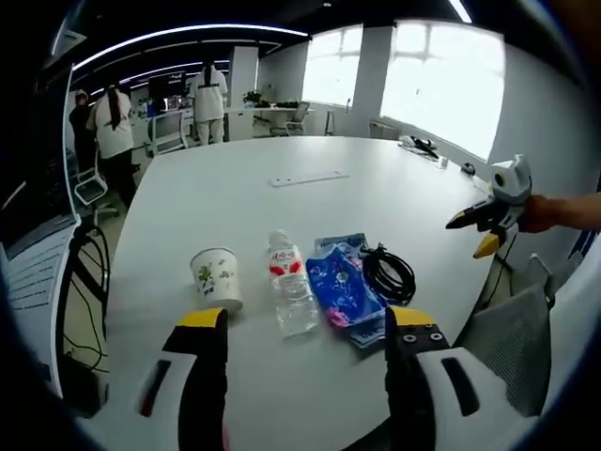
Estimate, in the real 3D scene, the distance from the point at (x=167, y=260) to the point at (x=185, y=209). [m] About 0.175 metres.
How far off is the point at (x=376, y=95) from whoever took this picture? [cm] About 248.1 centimetres.
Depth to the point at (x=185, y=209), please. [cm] About 42.9 centimetres.
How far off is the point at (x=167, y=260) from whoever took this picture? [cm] About 29.7 centimetres.
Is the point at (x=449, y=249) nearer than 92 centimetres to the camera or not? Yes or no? Yes.
